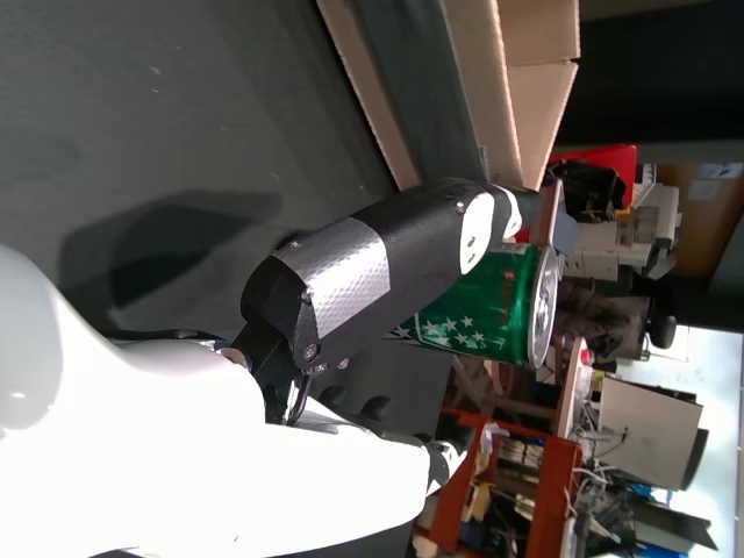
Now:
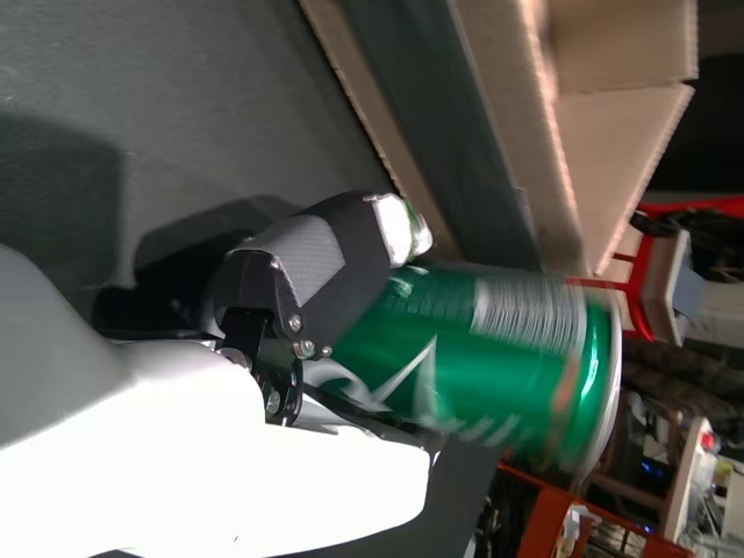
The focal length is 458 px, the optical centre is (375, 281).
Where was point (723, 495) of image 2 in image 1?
[597, 400]
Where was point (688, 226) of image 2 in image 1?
[562, 175]
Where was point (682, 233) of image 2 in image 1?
[558, 182]
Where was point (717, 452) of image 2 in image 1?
[592, 365]
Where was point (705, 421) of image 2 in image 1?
[582, 340]
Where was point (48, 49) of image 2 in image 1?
[171, 50]
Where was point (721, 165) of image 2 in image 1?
[583, 121]
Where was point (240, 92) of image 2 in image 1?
[281, 77]
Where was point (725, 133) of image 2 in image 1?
[585, 91]
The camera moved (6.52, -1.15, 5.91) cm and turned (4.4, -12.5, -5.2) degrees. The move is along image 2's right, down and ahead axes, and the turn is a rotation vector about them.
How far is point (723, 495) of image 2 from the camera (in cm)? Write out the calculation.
In image 1: (597, 400)
Lens distortion: small
With the camera's turn undone = (597, 400) rotated by (-4.4, 12.5, 5.2) degrees = (730, 488)
Shift in x = 730 - 723 = 7 px, too small to triangulate
Depth by eye: about 146.1 cm
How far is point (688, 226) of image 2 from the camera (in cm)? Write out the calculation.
In image 1: (562, 175)
Lens distortion: small
With the camera's turn undone = (562, 175) rotated by (-4.4, 12.5, 5.2) degrees = (697, 225)
Shift in x = 697 - 688 = 9 px, too small to triangulate
Depth by eye: about 160.8 cm
